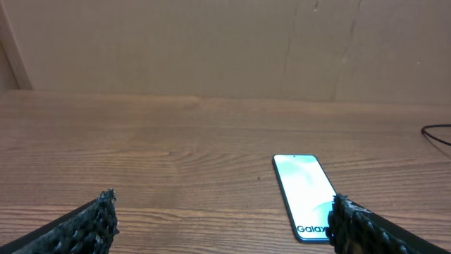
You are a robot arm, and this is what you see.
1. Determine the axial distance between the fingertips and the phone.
18.3 centimetres along the approach axis.
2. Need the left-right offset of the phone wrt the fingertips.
11.7 centimetres right, more or less.
